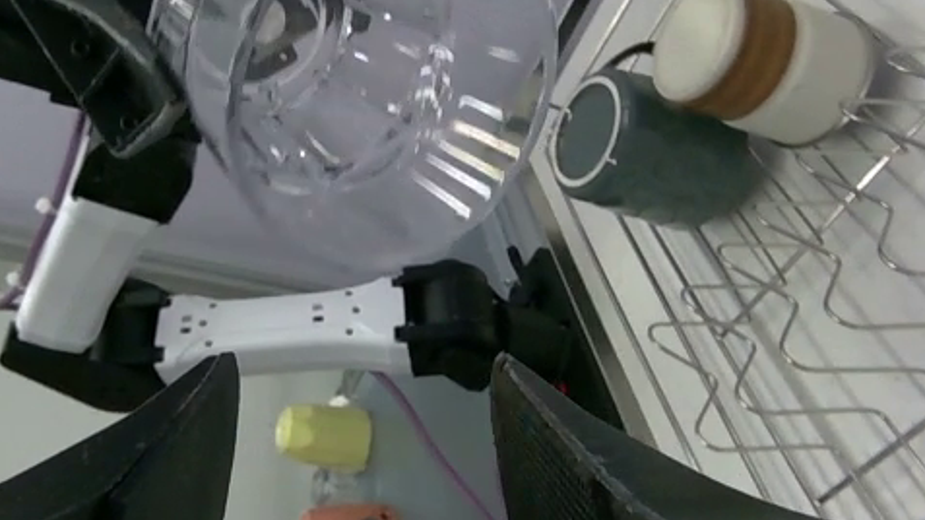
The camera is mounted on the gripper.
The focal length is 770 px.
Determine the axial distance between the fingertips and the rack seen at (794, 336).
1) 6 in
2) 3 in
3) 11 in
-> 1) 6 in
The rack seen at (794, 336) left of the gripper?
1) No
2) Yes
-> 1) No
